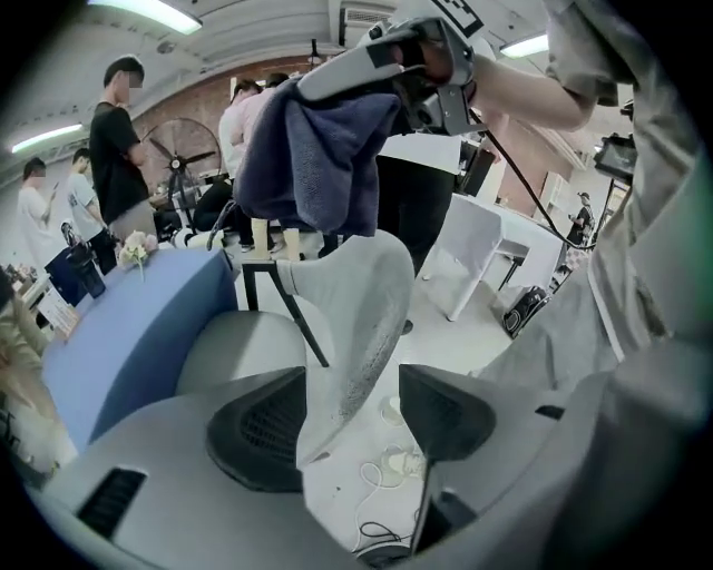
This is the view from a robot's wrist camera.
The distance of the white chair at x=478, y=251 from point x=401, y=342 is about 71.1 centimeters.
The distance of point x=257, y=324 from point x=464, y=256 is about 115.0 centimeters.
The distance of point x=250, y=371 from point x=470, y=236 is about 121.2 centimeters.
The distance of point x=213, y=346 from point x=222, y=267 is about 25.4 centimeters.
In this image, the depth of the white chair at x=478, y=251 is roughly 81.6 centimeters.
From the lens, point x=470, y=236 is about 87.3 centimeters away.
